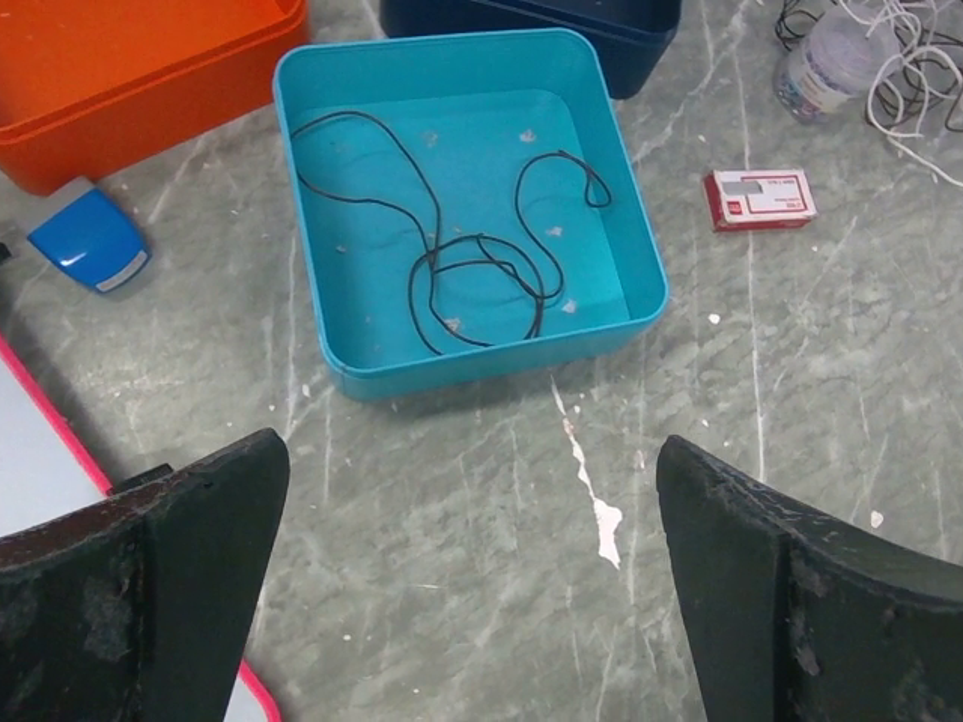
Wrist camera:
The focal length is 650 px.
Compare the navy bin at (619, 33) and the orange tray at (44, 59): which one is farther from the gripper's fingertips? Format: JSON
Answer: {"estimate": "orange tray"}
In terms of the image's left and right, which way does the navy bin at (619, 33) go to reach the blue eraser? Format: JSON
Answer: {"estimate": "left"}
Going by the picture alone, is the navy bin at (619, 33) up or down from the blue eraser? One word. Format: JSON
Answer: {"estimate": "up"}
Determine whether a 0.4 meters forward translation of the gripper moves the fingertips beyond the point level with the blue eraser. Format: JSON
Answer: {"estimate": true}
